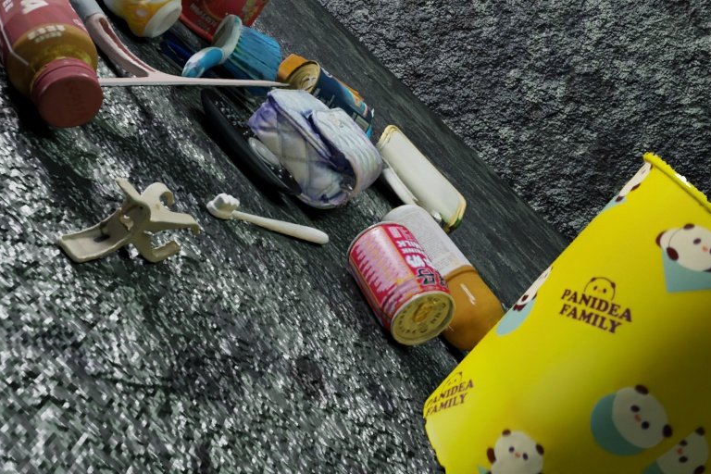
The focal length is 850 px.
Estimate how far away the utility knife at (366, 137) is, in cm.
121.0
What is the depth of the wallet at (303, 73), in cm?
124.2
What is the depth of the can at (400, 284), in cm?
74.1
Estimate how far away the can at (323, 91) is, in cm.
112.3
